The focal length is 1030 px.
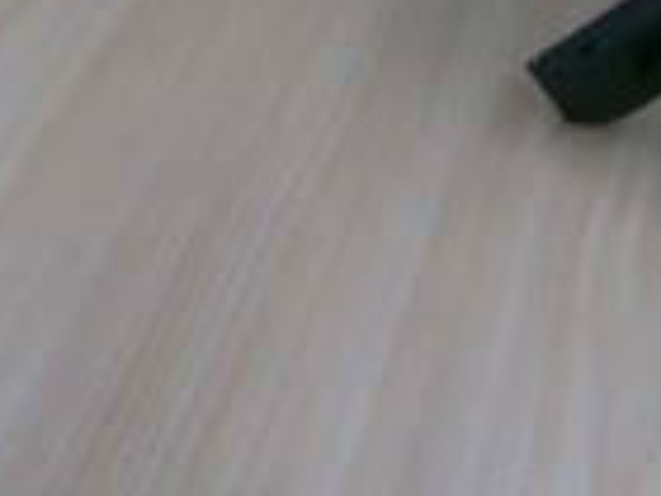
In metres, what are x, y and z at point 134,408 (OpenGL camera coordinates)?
(-0.034, -0.028, -0.173)

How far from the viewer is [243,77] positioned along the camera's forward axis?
9.05 inches

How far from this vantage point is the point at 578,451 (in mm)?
185

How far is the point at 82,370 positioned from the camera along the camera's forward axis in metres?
0.176

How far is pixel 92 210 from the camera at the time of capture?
0.651ft

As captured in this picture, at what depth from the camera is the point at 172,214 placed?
0.202m

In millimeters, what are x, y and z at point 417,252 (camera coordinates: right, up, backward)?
(16, -1, -208)

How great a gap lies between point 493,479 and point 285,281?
53 millimetres

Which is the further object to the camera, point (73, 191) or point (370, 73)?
point (370, 73)

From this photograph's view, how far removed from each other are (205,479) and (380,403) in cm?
3.5

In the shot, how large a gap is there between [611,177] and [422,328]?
0.062 meters

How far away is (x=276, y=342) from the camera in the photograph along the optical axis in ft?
0.615

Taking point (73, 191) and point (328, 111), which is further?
point (328, 111)

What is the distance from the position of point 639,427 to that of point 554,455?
0.060 ft

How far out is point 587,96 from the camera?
0.747 feet

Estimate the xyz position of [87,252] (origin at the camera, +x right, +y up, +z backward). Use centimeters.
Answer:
(-4.7, -0.1, -19.2)

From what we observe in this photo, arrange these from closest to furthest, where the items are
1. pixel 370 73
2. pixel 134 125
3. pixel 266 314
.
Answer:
pixel 266 314 → pixel 134 125 → pixel 370 73

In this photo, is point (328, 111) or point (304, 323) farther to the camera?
point (328, 111)

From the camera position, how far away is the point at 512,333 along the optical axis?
199 mm

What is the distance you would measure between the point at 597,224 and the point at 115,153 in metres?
0.100

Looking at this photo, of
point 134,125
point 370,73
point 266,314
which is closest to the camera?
point 266,314

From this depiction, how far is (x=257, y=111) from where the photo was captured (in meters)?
0.224

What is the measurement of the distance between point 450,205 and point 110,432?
0.087 metres
